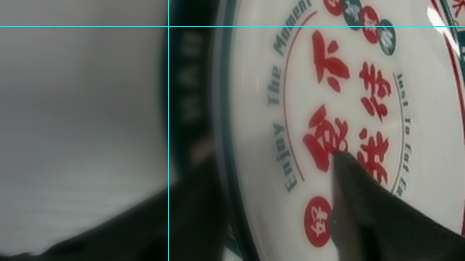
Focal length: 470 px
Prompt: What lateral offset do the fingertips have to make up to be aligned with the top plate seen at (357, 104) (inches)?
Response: Right: 1.1 in

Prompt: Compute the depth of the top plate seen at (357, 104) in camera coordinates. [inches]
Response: 7.2 in

